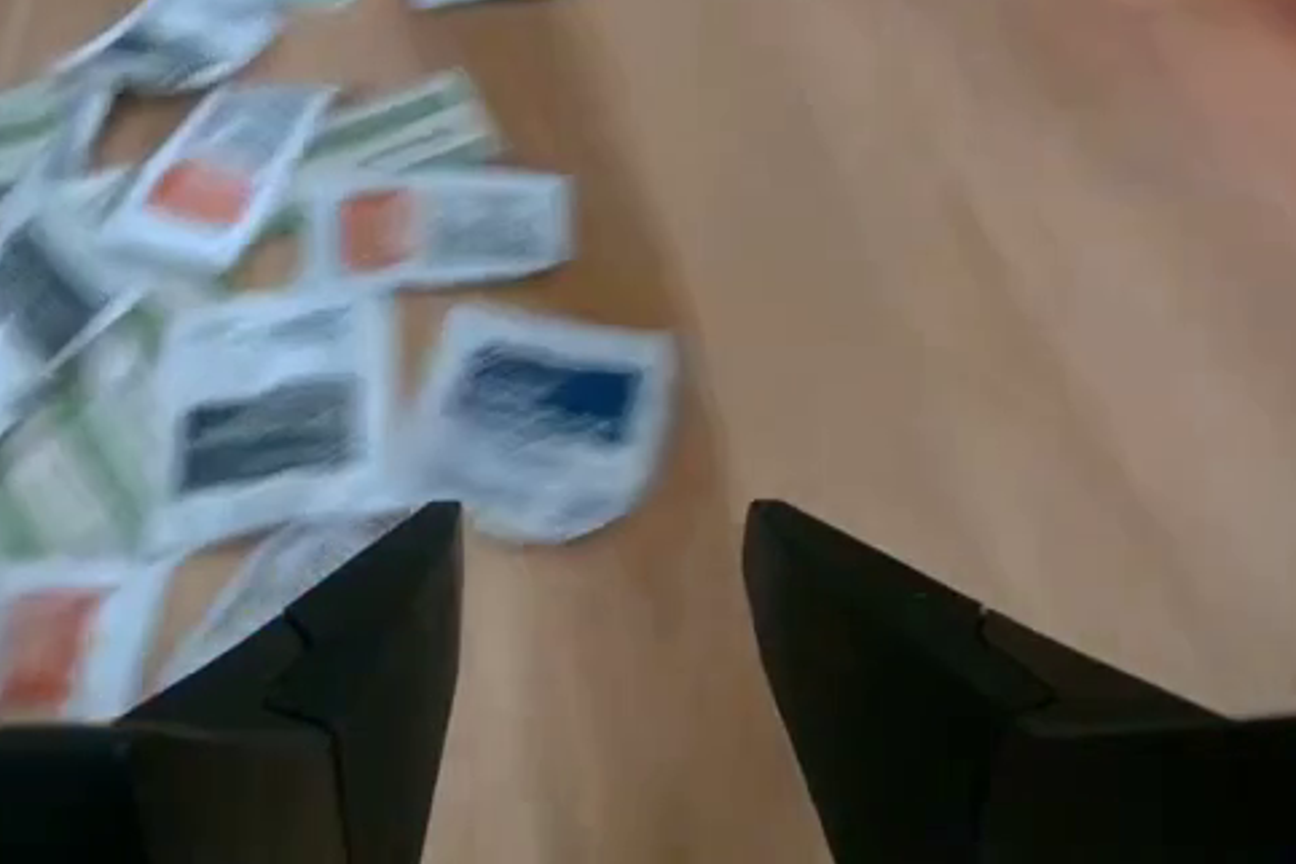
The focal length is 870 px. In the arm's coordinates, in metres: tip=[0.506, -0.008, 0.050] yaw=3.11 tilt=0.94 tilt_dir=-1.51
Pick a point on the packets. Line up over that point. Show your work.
Packets: pixel (532, 411)
Spot straight below the gripper: (623, 646)
Offset right in the image ≈ -0.015 m
Offset up in the image ≈ 0.047 m
Image right, in the arm's axes = (cos(yaw), sin(yaw)) = (cos(3.11), sin(3.11)) = (-1.000, 0.032)
Image up, in the arm's axes = (-sin(yaw), cos(yaw)) = (-0.032, -1.000)
Move = offset right × image right + offset up × image up = -0.015 × (-1.000, 0.032) + 0.047 × (-0.032, -1.000) = (0.013, -0.047) m
New position = tip + move = (0.506, -0.008) + (0.013, -0.047) = (0.519, -0.055) m
Distance to move = √(0.013² + (-0.047)²) = 0.049 m
Lined up already (within 0.02 m)? 0.049 ≥ 0.02, so no
